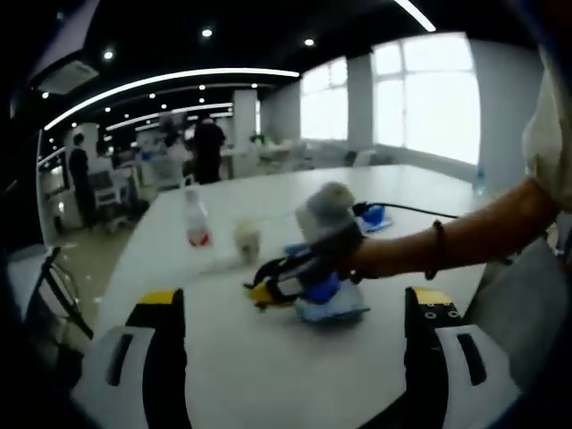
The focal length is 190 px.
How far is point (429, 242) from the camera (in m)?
0.166
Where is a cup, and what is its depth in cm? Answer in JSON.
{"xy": [248, 239], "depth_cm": 35.8}
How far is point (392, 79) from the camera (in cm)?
204.3
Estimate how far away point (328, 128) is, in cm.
365.1
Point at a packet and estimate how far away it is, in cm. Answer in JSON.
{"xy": [335, 308], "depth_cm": 26.9}
